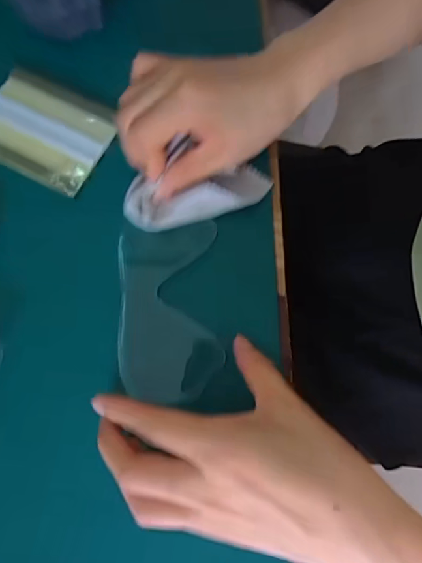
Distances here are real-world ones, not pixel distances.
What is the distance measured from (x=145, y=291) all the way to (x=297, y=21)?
0.839 metres

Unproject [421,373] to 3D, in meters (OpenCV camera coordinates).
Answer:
(0.167, 0.073, 0.344)

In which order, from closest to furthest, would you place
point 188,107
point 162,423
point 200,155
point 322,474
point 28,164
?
point 322,474 → point 162,423 → point 188,107 → point 200,155 → point 28,164

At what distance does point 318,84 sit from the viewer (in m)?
0.281

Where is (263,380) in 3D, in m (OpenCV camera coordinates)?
(0.030, 0.056, 0.244)

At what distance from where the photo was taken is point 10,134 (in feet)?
1.026

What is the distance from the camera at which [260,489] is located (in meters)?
0.199

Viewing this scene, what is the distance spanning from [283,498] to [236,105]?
219 millimetres

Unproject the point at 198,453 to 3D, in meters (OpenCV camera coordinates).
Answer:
(-0.006, 0.082, 0.207)

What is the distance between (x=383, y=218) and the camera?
1.456 ft

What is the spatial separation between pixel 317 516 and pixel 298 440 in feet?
0.107

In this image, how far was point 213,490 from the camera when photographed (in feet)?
0.672

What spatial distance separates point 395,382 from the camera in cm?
35.1

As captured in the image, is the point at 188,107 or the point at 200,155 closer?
the point at 188,107

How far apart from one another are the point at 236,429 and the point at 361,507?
0.064 meters

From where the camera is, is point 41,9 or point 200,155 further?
point 41,9

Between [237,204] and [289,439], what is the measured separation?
0.157m

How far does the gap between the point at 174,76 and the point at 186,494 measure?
0.232 m

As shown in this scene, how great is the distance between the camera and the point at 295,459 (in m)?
0.204

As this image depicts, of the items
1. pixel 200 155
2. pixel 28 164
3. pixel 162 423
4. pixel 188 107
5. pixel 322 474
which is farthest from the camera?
pixel 28 164

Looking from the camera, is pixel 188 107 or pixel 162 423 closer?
pixel 162 423

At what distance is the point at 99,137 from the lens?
1.032 feet

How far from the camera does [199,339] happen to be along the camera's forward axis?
0.914 feet
